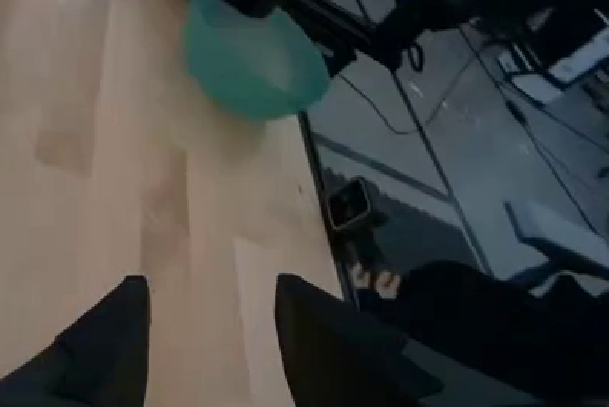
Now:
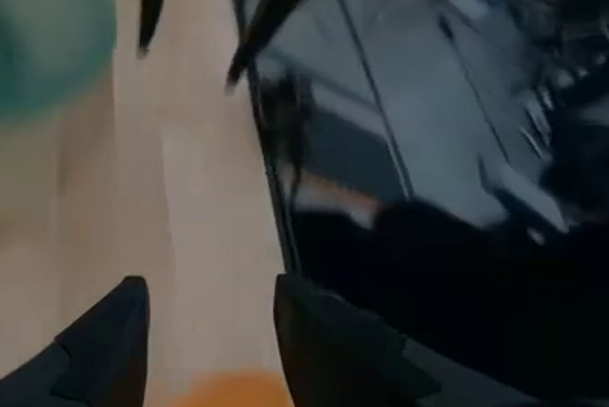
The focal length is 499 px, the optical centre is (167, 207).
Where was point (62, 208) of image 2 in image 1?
hidden
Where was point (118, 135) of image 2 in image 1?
[193, 240]
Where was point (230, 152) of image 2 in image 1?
[300, 253]
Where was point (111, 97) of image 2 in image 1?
[185, 203]
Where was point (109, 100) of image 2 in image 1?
[184, 206]
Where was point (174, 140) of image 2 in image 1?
[245, 243]
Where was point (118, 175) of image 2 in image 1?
[193, 279]
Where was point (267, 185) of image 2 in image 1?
[338, 285]
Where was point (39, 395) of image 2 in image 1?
on the gripper
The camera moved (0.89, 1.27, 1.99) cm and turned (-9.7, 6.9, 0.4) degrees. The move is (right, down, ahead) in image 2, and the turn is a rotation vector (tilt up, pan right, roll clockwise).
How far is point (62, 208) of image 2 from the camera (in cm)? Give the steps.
Match in image 1: hidden, so can't triangulate
Depth: about 31.3 cm
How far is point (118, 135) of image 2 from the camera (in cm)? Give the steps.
Match in image 1: (193, 240)
Lens distortion: small
Corrected for the turn = (193, 240) rotated by (9.7, -6.9, -0.4) degrees = (133, 155)
Shift in y = 155 - 135 = 20 px
Pixels from centre = 155 - 207 = -52 px
Depth = (focal length * move down - pixels from centre * move ahead) / shift = (499 * 1.27 - (-52) * 1.99) / 20 = (633.73 - (-103.48)) / 20 = 737.21 / 20 = 36.9 cm
